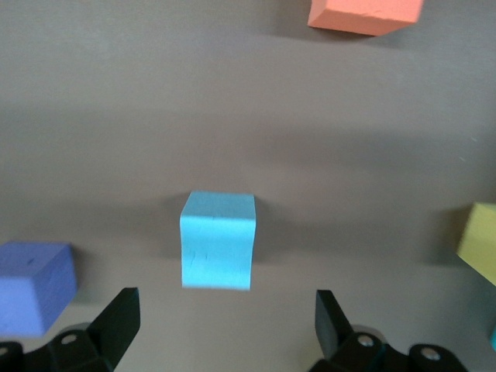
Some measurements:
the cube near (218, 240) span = 83 mm
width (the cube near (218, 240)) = 57 mm
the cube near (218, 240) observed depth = 235 mm
